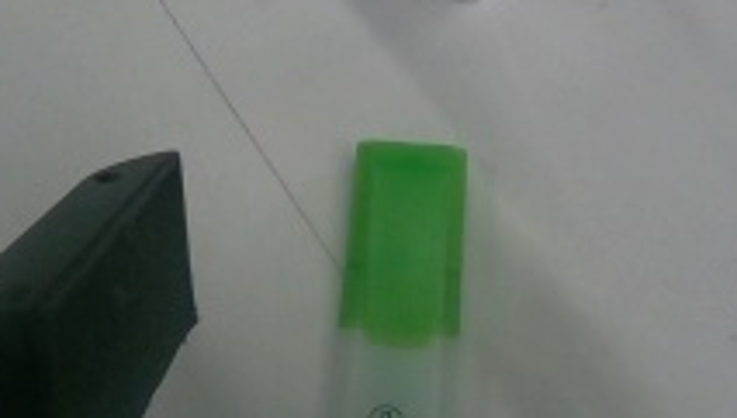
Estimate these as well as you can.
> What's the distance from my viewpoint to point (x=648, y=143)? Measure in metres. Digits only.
0.168
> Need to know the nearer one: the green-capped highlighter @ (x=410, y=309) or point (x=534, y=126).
green-capped highlighter @ (x=410, y=309)
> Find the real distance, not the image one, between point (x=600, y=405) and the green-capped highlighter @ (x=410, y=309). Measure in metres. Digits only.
0.045
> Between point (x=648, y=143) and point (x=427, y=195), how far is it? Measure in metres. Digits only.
0.055
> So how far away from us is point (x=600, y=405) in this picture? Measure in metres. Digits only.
0.156
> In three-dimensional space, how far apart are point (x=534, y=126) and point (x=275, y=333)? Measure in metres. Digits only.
0.074
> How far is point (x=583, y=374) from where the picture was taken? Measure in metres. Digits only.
0.157
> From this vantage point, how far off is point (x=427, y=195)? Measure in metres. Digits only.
0.153
